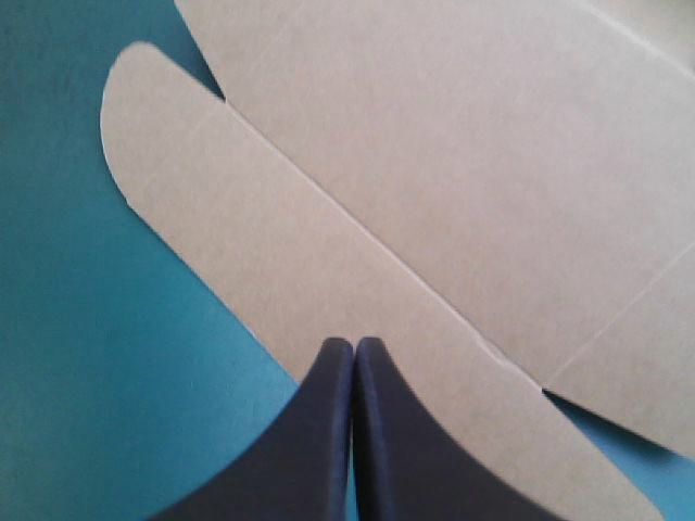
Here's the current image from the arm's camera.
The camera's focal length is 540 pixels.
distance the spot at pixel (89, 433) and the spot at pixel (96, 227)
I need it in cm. ~13.1 centimeters
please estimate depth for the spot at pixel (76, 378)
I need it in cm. ~33.2 centimeters
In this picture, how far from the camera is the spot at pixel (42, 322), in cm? ~34.5 centimeters
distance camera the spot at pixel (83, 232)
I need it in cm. ~36.3 centimeters
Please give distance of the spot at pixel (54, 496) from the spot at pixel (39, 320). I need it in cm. ~10.6 centimeters
